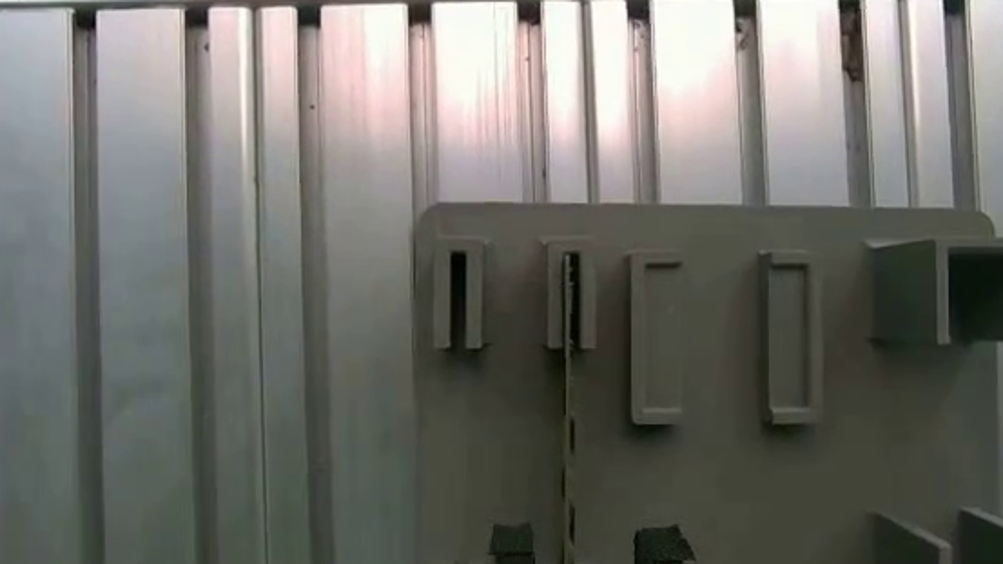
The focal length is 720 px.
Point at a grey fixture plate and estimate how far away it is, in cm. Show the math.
Position in the image: (882, 428)
Opposite edges: (419, 454), (996, 454)
Span in the image = 996 − 419 = 577 px
True span ≈ 20.4 cm
Distance from the camera = focal length × true span / span in the image = 720 × 20.4 / 577 = 25.5 cm
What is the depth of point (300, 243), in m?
0.26
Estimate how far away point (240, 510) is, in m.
0.25
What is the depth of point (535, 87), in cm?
26.3
